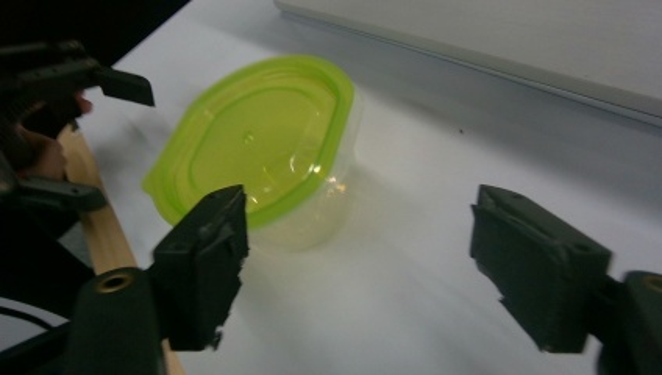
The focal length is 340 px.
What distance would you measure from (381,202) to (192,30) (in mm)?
341

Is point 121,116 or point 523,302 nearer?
point 523,302

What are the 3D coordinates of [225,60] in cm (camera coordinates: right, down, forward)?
(-10.3, -12.5, 33.2)

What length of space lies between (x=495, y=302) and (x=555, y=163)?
2.90 inches

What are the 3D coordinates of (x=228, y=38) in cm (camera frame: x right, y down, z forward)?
(-10.6, -15.5, 35.2)

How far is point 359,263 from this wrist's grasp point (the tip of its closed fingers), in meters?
0.071

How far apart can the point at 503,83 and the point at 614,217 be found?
0.303ft

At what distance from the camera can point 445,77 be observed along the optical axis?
0.214 metres

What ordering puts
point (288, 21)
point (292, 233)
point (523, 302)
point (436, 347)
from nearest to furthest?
point (523, 302) < point (436, 347) < point (292, 233) < point (288, 21)

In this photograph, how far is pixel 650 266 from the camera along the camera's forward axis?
0.129m

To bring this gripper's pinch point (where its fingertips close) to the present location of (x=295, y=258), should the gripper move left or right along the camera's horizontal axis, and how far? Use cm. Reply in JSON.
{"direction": "left", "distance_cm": 2.8}

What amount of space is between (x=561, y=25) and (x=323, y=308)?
196 millimetres

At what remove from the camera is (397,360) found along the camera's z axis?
0.480ft

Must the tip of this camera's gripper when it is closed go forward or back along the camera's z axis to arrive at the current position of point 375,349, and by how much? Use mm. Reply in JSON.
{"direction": "forward", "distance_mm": 39}

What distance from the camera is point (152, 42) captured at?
422mm

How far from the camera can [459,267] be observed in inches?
6.11

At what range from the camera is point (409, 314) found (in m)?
0.153

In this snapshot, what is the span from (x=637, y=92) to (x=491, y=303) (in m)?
0.112

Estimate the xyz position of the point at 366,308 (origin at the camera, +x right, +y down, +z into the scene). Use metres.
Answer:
(0.017, 0.058, 0.162)

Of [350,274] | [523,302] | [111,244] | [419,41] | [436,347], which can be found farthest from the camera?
[111,244]

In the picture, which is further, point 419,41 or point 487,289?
point 419,41

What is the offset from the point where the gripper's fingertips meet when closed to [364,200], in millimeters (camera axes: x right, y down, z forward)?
(10, 1, 80)

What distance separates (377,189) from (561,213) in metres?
0.088

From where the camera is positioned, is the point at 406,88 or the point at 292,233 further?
the point at 406,88

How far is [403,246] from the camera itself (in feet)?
0.560

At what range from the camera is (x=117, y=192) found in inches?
11.24

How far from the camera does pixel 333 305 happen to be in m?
0.169
